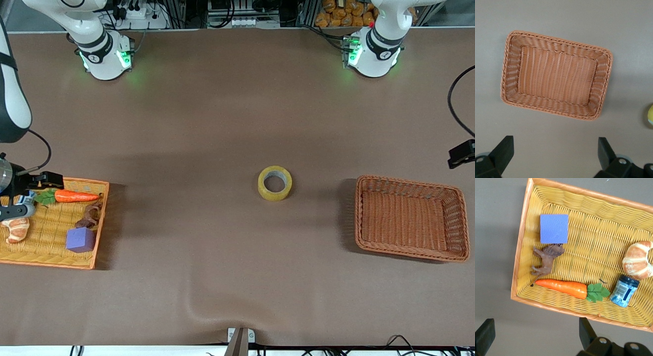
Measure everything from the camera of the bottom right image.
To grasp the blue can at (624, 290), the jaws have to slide right.
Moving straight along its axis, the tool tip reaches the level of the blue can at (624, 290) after 8 in.
